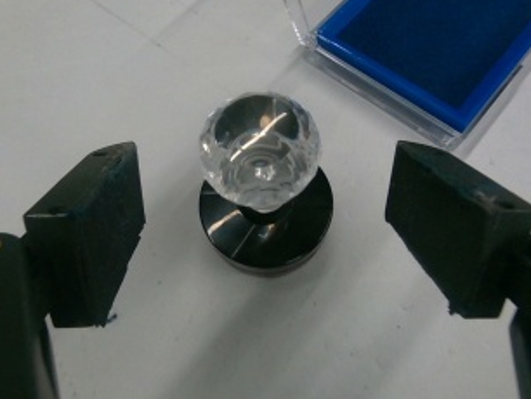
I'd like to know the width of the faceted crystal knob at 261,139.
Options: 12.4 centimetres | 1.7 centimetres | 6.4 centimetres | 3.3 centimetres
3.3 centimetres
Between the black disc at 268,242 and the faceted crystal knob at 261,139, which is further from where the shot was taken?
Options: the black disc | the faceted crystal knob
the black disc
